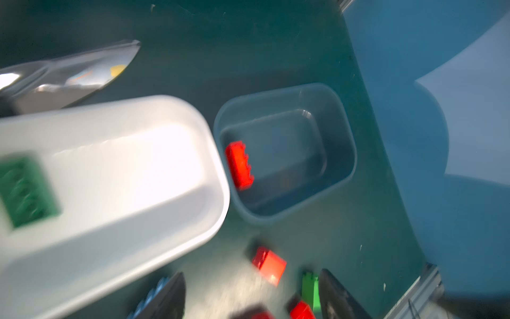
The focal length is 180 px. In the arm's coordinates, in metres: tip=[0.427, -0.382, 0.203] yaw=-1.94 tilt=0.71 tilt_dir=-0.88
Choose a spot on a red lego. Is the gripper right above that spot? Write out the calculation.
Red lego: at (270, 264)
Where the gripper would land: (207, 235)
Error right in the image ≈ 0.102 m
Error up in the image ≈ -0.052 m
Image right, in the arm's axes = (cos(yaw), sin(yaw)) = (cos(-1.94), sin(-1.94)) = (-0.361, -0.933)
Image up, in the arm's axes = (-sin(yaw), cos(yaw)) = (0.933, -0.361)
Move = error right × image right + error up × image up = 0.102 × (-0.361, -0.933) + (-0.052) × (0.933, -0.361) = (-0.085, -0.076) m
New position = tip + move = (0.427, -0.382) + (-0.085, -0.076) = (0.342, -0.458) m
Length of the move = √((-0.085)² + (-0.076)²) = 0.114 m
Lined up (within 0.02 m)? 0.114 ≥ 0.02, so no
